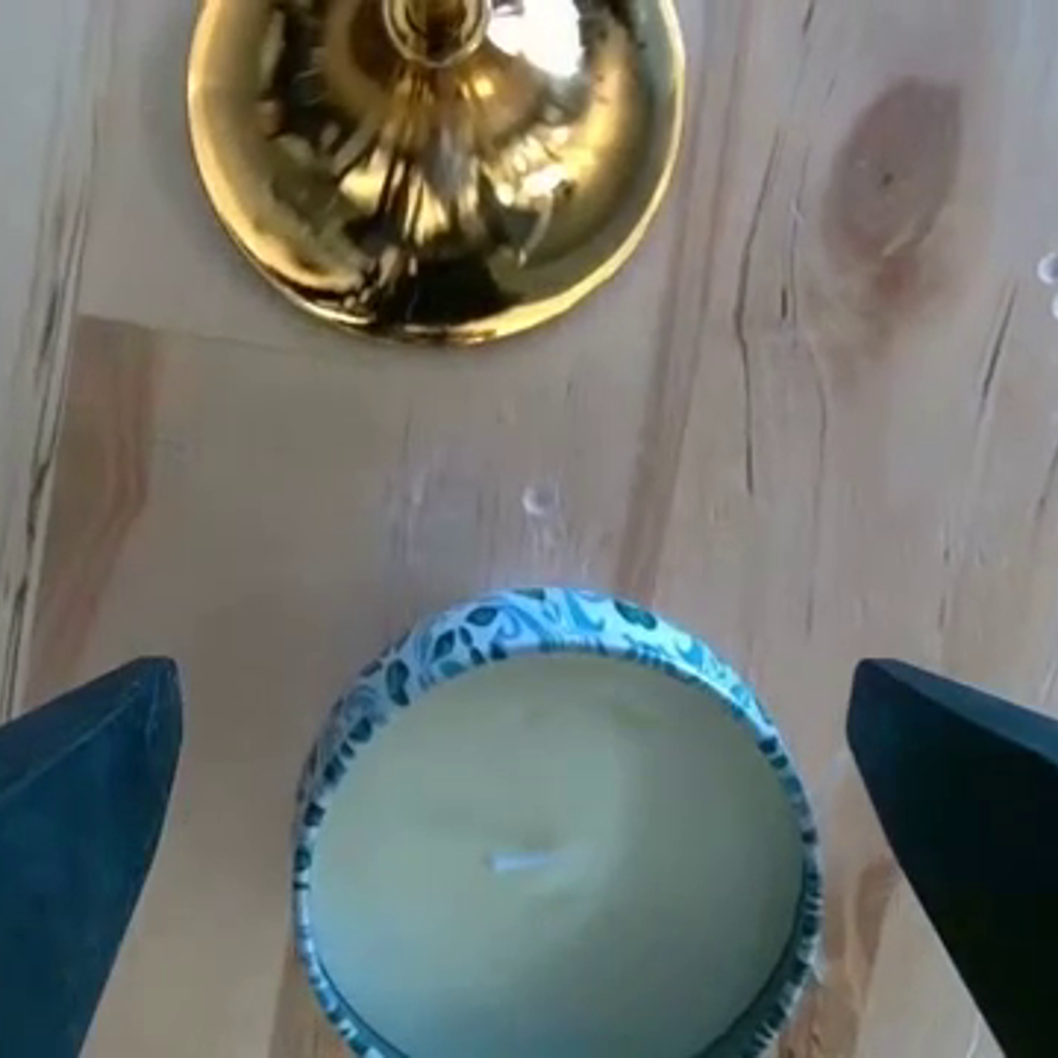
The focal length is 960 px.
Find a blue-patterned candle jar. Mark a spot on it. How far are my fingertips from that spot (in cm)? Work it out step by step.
Where the fingertips would meet: at (536, 692), depth: about 10.9 cm
Blue-patterned candle jar: at (551, 818), depth: about 11.2 cm
Ahead = object depth - fingertip depth = 11.2 - 10.9 = 0.3 cm
Right of the fingertips: about 0.2 cm
Down from the fingertips: about 1.5 cm
Straight-line distance = sqrt(ahead^2 + right^2 + down^2) = sqrt(0.3^2 + 0.2^2 + 1.5^2) = 1.5 cm
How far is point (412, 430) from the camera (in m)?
0.138
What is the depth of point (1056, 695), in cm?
14.3
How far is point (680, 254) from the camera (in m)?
0.137
